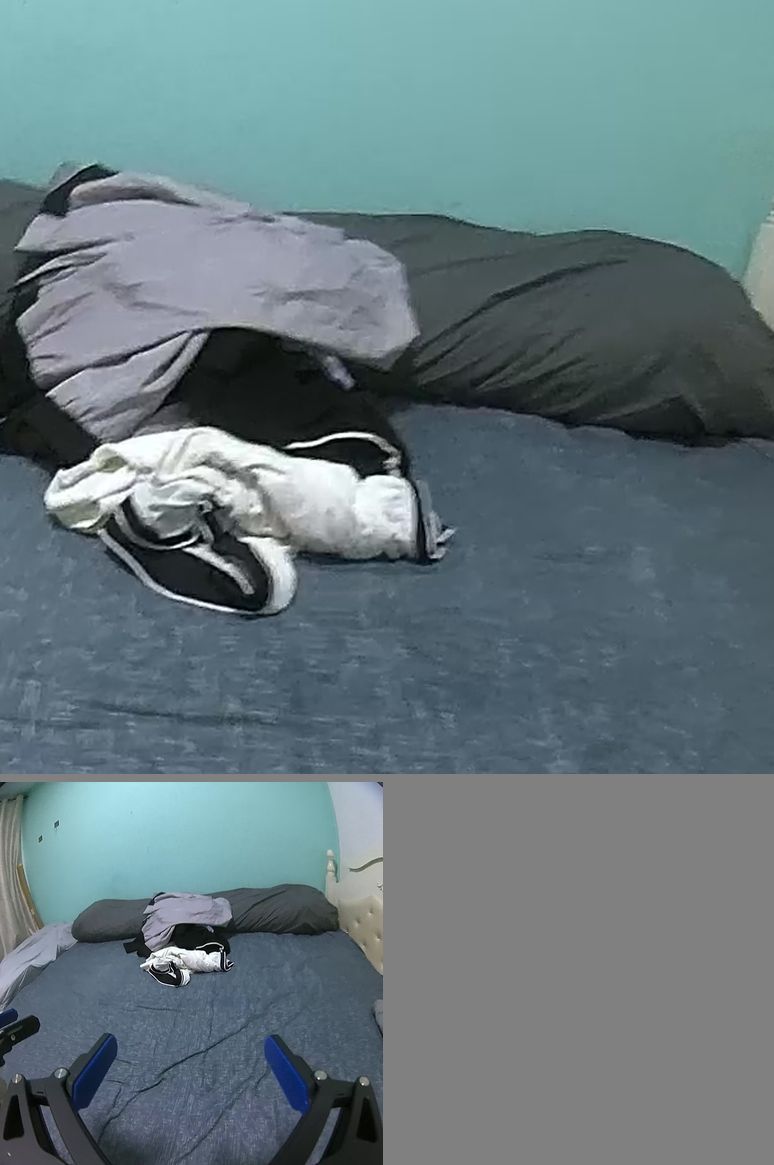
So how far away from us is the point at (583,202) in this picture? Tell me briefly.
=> The point at (583,202) sits about 142.8 cm away.
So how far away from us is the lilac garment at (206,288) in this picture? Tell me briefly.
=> The lilac garment at (206,288) sits about 82.7 cm away.
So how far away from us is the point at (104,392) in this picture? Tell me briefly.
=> The point at (104,392) sits about 73.9 cm away.
